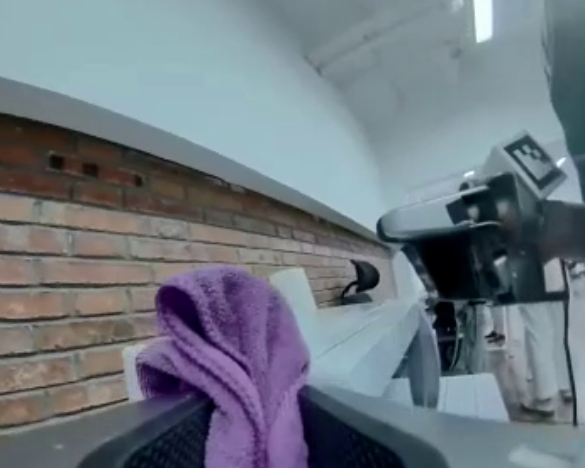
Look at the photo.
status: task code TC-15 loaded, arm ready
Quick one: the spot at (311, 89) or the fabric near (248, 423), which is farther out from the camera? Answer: spot at (311, 89)
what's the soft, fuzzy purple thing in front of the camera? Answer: a towel or cloth
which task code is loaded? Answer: the loaded task code is TC-15.
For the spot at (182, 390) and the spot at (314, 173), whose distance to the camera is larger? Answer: spot at (314, 173)
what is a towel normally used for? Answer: it's used for drying or wiping things.
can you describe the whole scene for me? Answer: a gripper is holding a bunched-up purple cloth close to the camera, with a brick wall and a white upper wall on the left. on the right there's another dark gripper-like device with a black and white square marker on it. a white table and a bright room with ceiling lights are in the background.
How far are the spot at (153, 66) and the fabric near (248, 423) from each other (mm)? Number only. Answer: 710
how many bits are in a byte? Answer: eight
